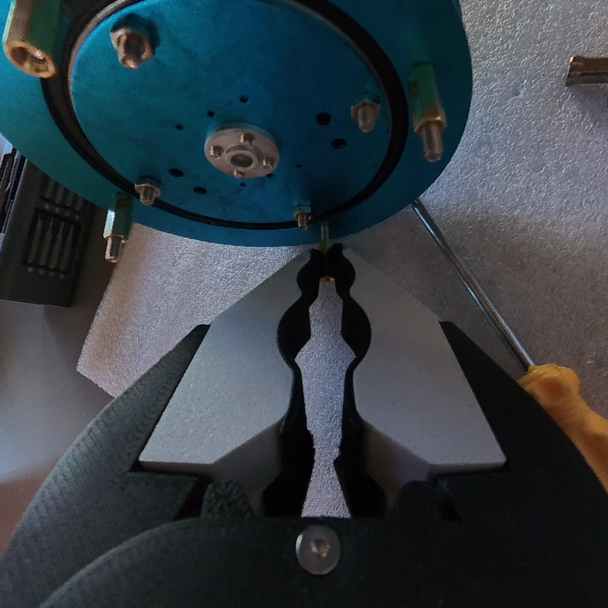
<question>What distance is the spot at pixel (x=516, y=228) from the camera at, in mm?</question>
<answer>119 mm</answer>
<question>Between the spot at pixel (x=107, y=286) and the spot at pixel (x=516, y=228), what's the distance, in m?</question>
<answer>0.211 m</answer>
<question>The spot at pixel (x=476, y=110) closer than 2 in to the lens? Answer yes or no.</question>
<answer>No</answer>
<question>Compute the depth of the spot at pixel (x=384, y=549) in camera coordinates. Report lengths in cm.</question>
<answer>5.1 cm</answer>
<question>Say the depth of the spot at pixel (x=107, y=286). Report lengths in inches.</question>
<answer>8.8 in</answer>
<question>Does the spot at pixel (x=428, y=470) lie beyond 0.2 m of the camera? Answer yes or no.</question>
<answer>No</answer>
